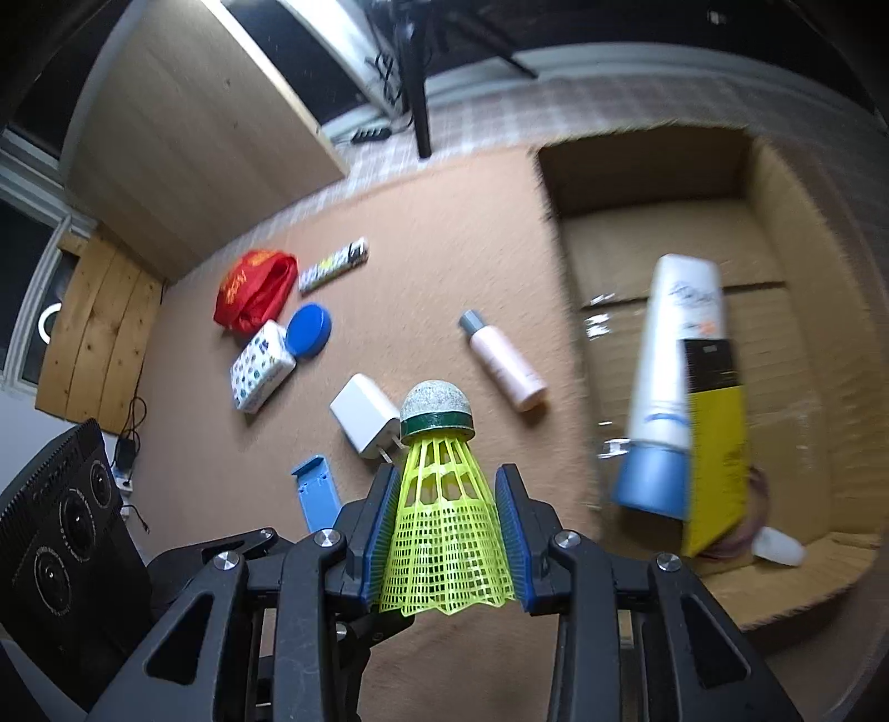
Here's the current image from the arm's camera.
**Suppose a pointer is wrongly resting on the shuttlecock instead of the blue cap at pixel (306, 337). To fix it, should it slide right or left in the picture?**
Left

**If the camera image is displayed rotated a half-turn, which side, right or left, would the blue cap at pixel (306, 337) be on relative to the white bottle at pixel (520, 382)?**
Right

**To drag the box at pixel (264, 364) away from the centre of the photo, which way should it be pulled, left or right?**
Left

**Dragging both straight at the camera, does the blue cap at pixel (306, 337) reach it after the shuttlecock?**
Yes

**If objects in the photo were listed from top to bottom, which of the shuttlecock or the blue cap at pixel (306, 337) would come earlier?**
The blue cap

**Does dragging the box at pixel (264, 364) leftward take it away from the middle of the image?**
Yes

